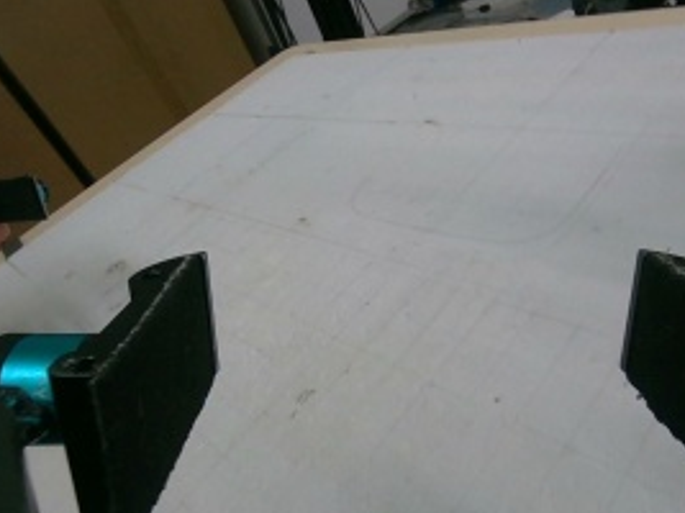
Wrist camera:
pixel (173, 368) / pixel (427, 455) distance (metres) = 0.136
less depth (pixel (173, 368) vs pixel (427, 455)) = pixel (173, 368)
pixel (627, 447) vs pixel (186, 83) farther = pixel (186, 83)
